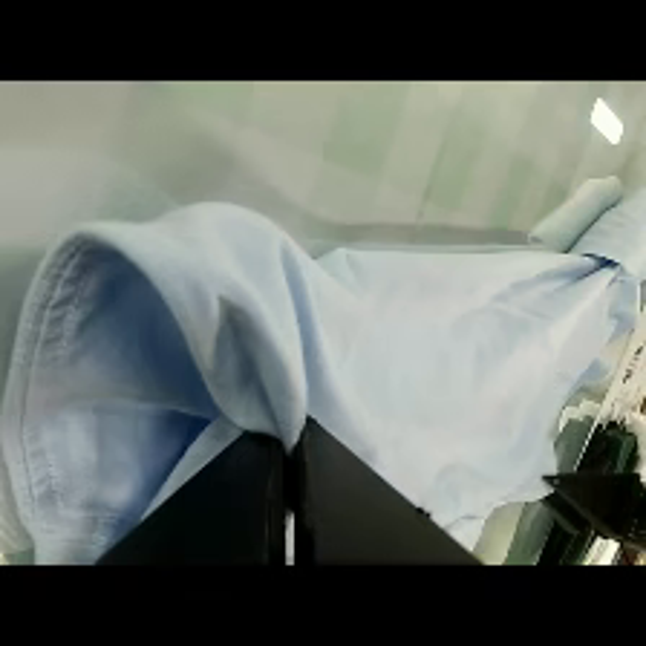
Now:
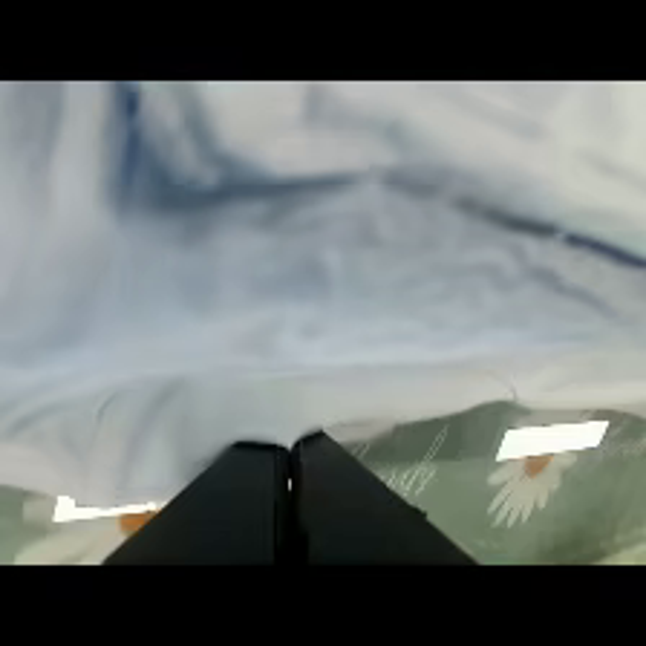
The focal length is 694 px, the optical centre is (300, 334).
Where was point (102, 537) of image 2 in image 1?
out of view
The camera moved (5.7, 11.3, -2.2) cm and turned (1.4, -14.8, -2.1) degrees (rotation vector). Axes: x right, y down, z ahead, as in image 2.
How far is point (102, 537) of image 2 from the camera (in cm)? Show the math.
Match in image 1: out of view, so can't triangulate
Estimated depth ≈ 28.5 cm
